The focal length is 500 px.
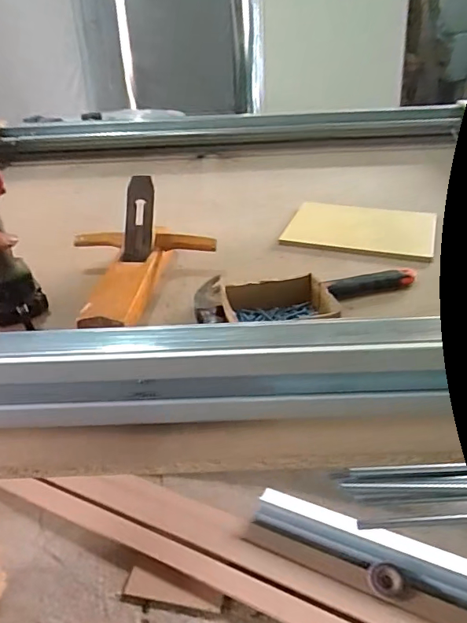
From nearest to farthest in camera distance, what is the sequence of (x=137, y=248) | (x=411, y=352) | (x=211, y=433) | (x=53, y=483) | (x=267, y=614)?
(x=411, y=352), (x=211, y=433), (x=137, y=248), (x=267, y=614), (x=53, y=483)

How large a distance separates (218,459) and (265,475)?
1120 millimetres

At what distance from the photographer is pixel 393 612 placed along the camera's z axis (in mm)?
1214

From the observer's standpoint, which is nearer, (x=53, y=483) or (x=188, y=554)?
(x=188, y=554)

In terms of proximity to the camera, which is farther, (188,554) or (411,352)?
(188,554)

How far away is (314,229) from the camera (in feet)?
2.898

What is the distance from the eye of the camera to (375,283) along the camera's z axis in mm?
719

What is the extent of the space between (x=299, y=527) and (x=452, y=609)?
413 mm

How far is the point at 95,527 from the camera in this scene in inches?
57.48

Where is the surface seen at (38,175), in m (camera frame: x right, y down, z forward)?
(-0.505, -0.351, 1.281)

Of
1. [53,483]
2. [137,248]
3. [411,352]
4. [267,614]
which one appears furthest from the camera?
[53,483]

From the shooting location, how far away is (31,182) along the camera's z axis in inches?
48.27

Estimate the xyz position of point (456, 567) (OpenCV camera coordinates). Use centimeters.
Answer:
(57.2, 65.7, 127.2)

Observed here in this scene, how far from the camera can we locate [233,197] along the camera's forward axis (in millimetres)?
1035

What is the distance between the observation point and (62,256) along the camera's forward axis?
889 millimetres

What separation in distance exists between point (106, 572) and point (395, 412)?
3.839 ft

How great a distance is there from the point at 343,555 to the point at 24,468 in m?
1.109

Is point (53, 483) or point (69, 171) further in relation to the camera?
point (53, 483)

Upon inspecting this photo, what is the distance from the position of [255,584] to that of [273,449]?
99.4 cm

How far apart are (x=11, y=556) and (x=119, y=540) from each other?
0.996 feet

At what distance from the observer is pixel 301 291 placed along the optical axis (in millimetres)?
660

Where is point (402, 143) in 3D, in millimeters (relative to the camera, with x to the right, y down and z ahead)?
(466, -462, 1363)

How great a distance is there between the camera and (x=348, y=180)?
3.700 feet
